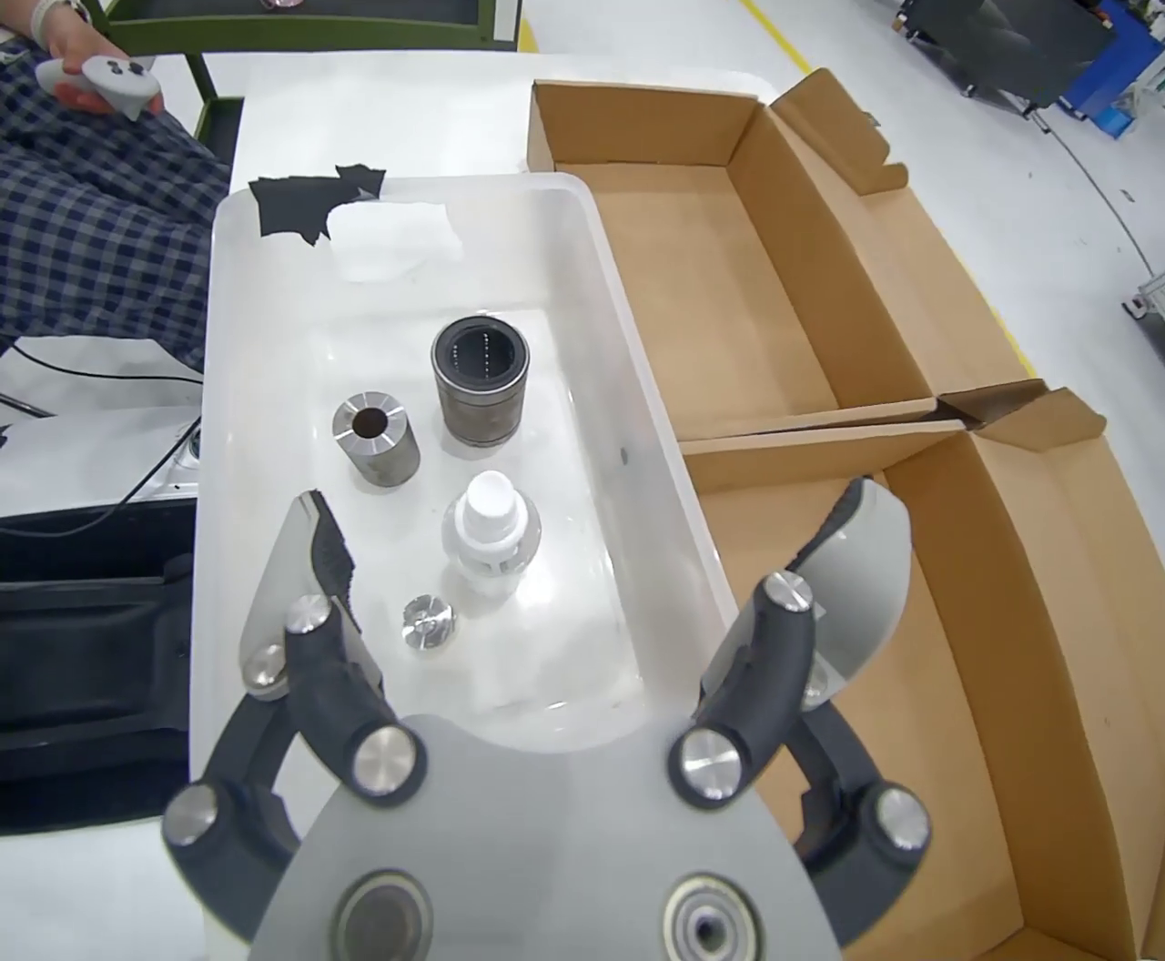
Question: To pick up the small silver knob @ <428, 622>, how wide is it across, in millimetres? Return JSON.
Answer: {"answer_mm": 23}

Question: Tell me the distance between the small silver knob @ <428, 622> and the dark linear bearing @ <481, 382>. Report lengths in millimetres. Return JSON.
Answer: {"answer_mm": 119}

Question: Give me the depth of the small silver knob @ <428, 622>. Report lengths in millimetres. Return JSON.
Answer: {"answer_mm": 202}

